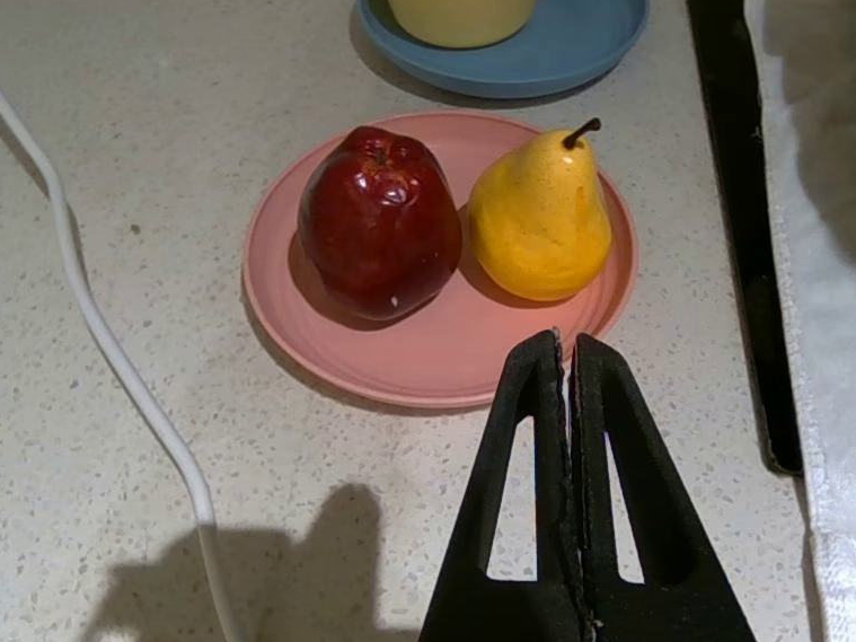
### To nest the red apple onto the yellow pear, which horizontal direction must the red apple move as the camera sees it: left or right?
right

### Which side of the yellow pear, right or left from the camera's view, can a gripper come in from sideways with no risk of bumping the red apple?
right

